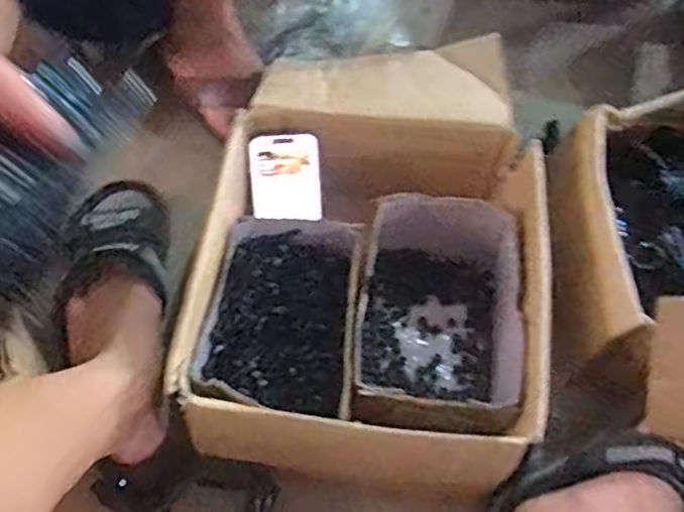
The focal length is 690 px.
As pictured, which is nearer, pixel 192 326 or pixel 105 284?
pixel 192 326

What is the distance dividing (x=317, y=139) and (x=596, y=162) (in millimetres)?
277

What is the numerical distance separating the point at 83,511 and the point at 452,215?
437 millimetres

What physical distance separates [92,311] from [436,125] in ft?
1.261

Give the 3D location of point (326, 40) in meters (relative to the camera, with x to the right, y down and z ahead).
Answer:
(-0.020, -0.281, 0.905)

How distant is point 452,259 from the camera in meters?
0.733

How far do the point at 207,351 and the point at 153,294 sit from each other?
8.8 centimetres

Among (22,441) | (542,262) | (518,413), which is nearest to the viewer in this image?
(22,441)

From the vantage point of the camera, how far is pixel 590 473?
0.582 metres

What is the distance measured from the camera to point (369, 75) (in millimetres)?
729

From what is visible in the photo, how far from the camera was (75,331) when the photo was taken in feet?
2.144

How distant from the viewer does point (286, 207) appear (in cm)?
73.1

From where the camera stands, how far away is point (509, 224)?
2.292 feet

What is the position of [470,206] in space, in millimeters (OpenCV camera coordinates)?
(129, -50, 696)

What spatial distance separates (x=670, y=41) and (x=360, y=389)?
745mm

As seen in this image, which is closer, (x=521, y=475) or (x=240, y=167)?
(x=521, y=475)

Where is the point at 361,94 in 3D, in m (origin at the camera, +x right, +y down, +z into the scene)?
(0.020, -0.165, 0.707)

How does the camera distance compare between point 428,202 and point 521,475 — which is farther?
point 428,202

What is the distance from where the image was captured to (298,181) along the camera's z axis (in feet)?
2.377

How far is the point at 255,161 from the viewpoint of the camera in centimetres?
71.1

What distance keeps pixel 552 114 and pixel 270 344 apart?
47.5 centimetres

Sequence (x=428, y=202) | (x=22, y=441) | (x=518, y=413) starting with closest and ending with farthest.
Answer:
1. (x=22, y=441)
2. (x=518, y=413)
3. (x=428, y=202)

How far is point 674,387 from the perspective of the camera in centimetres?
56.0
